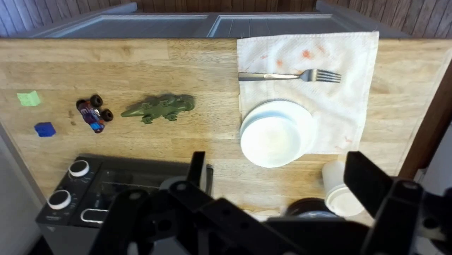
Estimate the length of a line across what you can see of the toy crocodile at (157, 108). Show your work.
True size ≈ 16.7 cm
Edges: (121, 113), (194, 105)
Apparent size = √((194 - 121)² + (113 - 105)²) = 73 px
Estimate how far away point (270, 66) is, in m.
0.54
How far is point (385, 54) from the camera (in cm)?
51.7
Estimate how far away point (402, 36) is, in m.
0.52
